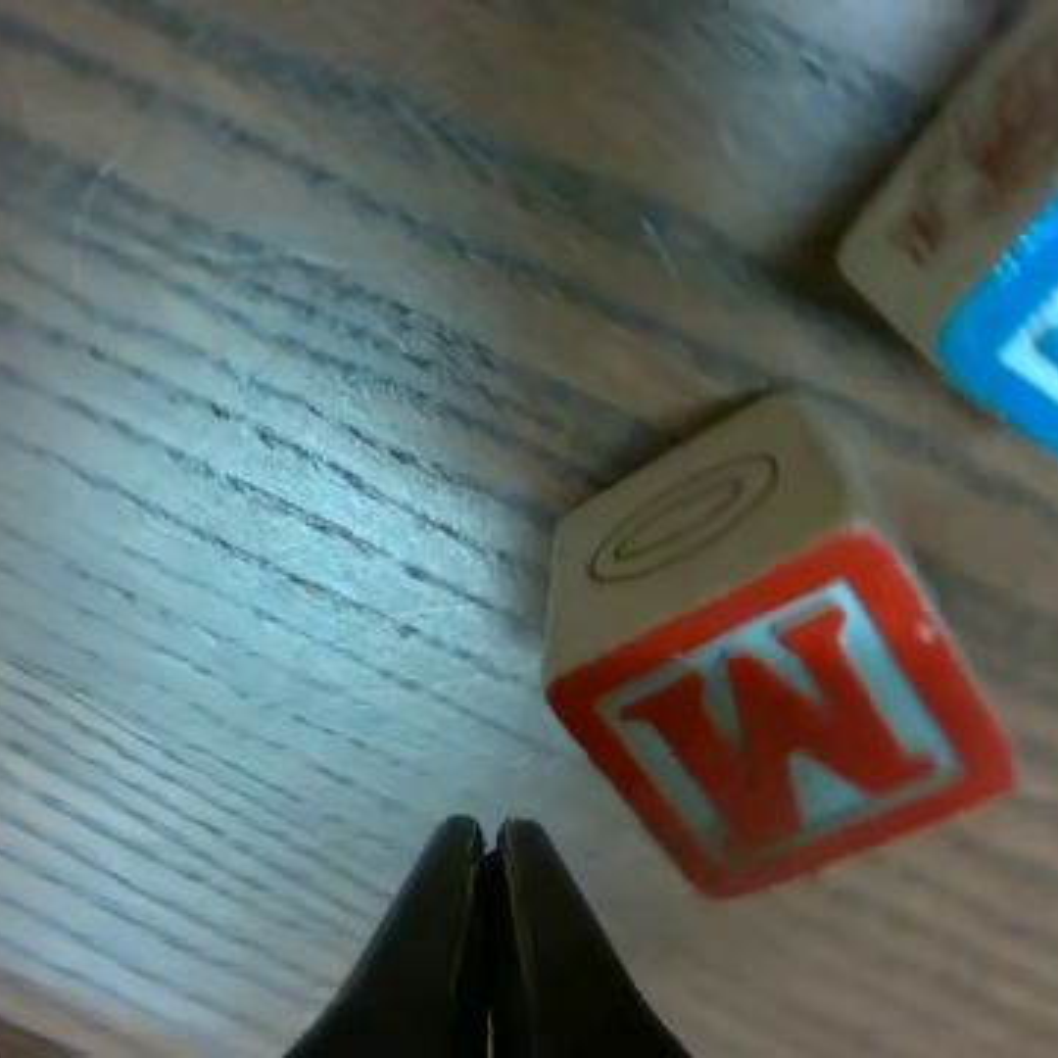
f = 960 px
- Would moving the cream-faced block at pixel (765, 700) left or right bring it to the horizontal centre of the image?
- left
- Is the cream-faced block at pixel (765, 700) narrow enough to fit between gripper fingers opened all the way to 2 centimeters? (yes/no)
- no
